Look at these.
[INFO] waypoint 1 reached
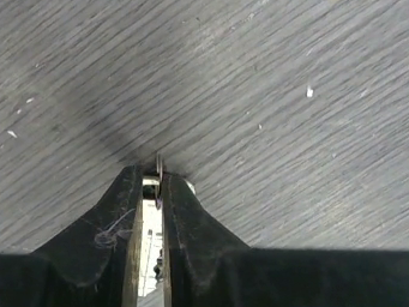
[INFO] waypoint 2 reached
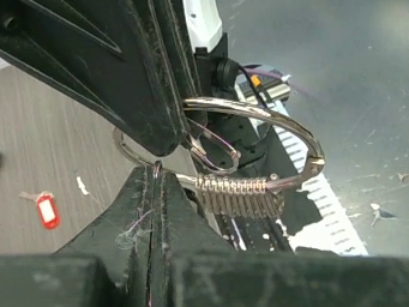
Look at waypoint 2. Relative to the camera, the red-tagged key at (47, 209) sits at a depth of 24.1 inches.
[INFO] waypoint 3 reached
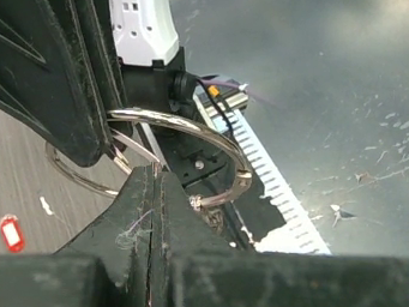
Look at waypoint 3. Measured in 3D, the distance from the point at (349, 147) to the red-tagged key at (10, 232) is 17.4 inches.
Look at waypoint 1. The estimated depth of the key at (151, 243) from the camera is 6.6 inches.
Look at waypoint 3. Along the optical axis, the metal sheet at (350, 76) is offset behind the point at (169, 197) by 20.8 inches.
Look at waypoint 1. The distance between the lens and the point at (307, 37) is 5.6 inches.
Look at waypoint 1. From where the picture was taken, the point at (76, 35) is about 5.2 inches away.
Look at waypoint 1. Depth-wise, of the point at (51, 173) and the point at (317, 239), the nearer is the point at (51, 173).
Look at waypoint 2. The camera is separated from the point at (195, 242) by 3.5 inches.
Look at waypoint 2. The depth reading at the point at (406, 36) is 25.5 inches.
